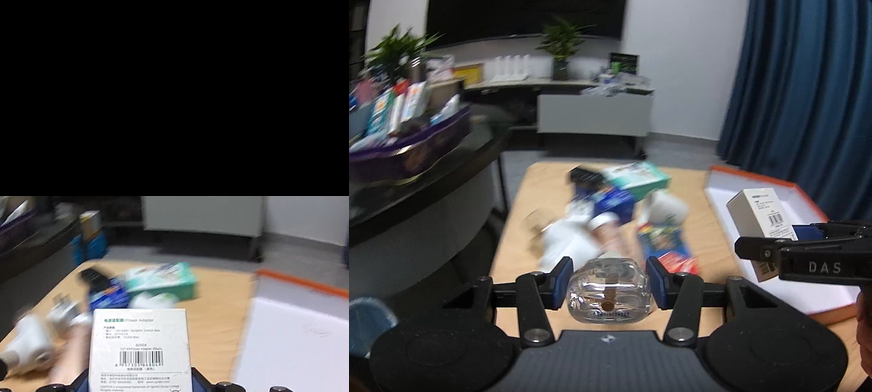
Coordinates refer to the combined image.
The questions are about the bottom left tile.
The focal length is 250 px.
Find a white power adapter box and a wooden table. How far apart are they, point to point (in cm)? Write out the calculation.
White power adapter box: at (140, 371), depth ≈ 12.4 cm
Wooden table: at (221, 294), depth ≈ 38.7 cm
Offset across the image ≈ 14.6 cm
Depth offset = 38.7 − 12.4 = 26.3 cm
Distance = √(offset across the image² + depth offset²) = √(14.6² + 26.3²) = 30.1 cm
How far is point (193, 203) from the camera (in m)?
1.141
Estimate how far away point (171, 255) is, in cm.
143.9
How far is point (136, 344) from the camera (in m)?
0.131
